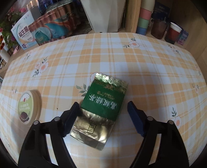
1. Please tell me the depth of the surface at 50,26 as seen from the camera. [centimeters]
19.1 cm
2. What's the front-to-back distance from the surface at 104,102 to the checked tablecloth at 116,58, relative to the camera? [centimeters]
5.7 cm
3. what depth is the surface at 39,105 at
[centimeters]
11.9 cm
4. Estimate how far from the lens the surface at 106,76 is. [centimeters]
13.3 cm
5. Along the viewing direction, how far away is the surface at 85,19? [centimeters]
33.8 cm
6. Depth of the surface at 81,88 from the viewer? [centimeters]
13.9 cm
